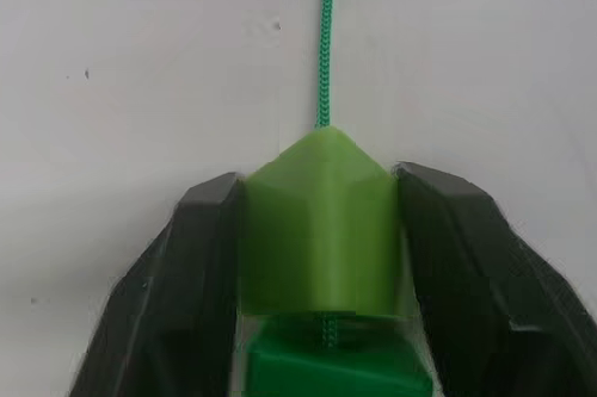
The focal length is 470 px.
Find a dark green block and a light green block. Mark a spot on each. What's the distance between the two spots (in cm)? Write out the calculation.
Dark green block: pixel (332, 380), depth ≈ 7.6 cm
Light green block: pixel (318, 227), depth ≈ 7.9 cm
Gap in the image plane ≈ 2.4 cm
Depth gap = 7.9 - 7.6 = 0.3 cm
Straight-line distance = sqrt(gap in the image plane^2 + depth gap^2) = sqrt(2.4^2 + 0.3^2) = 2.4 cm
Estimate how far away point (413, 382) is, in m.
0.073
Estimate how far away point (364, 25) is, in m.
0.107
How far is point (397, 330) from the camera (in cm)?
8.7
